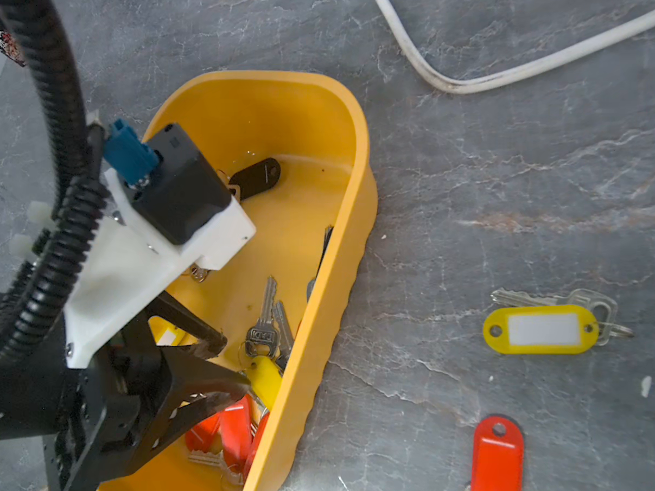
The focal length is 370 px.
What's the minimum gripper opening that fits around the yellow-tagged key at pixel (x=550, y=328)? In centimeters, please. Somewhere near 2.2 centimeters.
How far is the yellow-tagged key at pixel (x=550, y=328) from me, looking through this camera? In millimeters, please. I'd estimate 179 millimeters.
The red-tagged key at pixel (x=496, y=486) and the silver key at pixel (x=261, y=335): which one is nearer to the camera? That would be the red-tagged key.
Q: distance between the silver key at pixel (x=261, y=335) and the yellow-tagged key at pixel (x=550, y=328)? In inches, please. Roughly 6.5 inches in a straight line.
